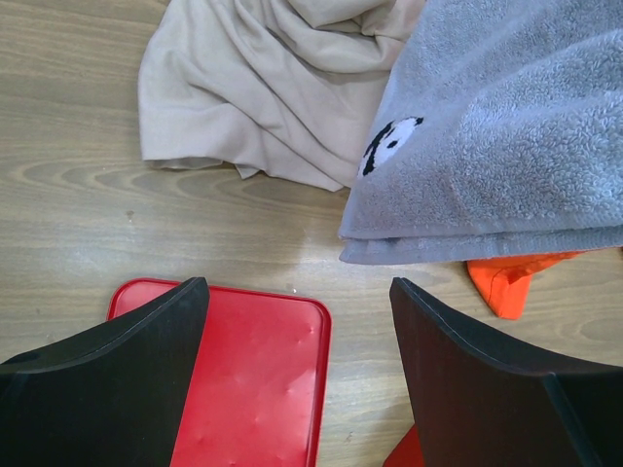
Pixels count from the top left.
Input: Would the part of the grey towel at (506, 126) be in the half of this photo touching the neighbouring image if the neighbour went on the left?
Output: no
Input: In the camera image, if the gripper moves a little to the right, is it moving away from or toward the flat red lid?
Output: away from
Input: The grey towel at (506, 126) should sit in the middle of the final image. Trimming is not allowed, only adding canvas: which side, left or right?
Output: right
